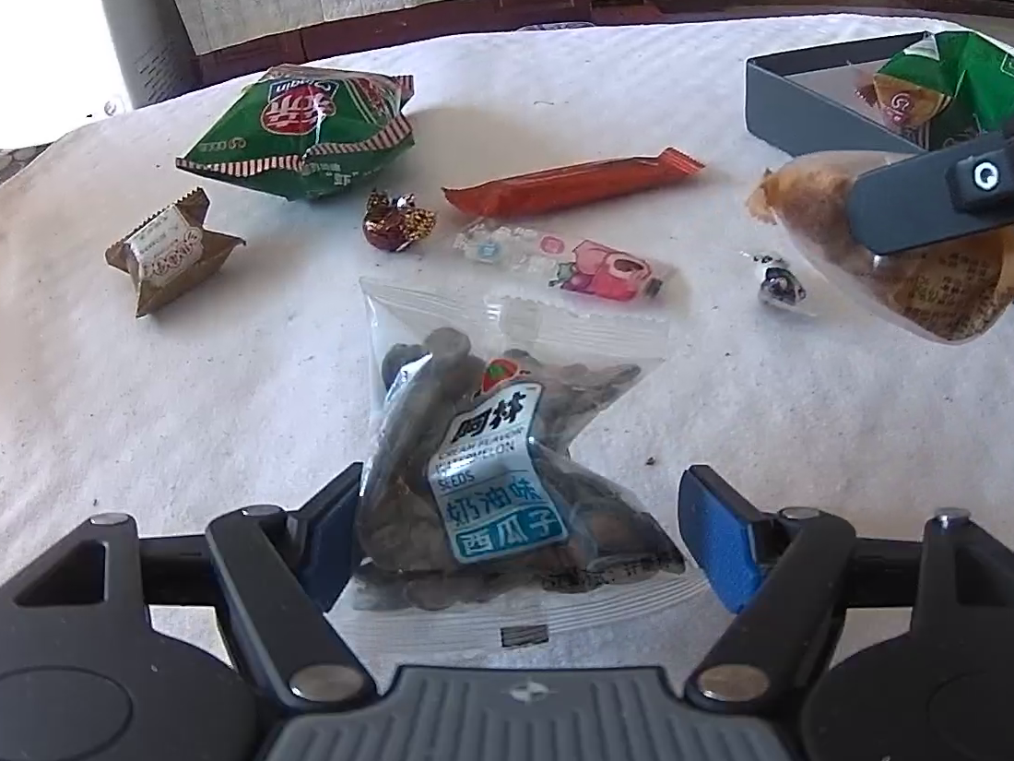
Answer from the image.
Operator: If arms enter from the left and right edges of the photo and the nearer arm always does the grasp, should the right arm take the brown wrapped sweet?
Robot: No.
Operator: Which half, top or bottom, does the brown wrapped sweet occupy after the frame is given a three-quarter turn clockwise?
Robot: Bottom.
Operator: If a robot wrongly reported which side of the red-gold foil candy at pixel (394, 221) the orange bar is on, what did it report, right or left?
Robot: Left.
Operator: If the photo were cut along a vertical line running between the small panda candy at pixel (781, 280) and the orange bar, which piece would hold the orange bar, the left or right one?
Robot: Left.
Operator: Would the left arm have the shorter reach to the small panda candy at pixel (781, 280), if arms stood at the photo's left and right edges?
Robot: No.
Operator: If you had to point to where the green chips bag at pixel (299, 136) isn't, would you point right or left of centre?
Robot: Right.
